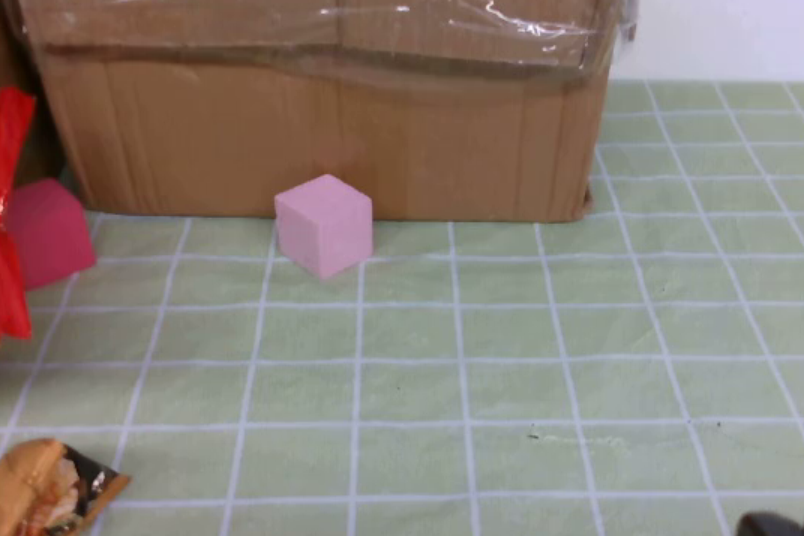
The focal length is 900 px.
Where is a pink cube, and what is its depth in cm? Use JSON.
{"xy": [324, 225], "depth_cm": 40.6}
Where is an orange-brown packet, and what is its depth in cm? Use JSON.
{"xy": [35, 503], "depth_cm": 30.6}
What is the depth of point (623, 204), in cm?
47.9
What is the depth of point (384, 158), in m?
0.431
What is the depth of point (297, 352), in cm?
38.6
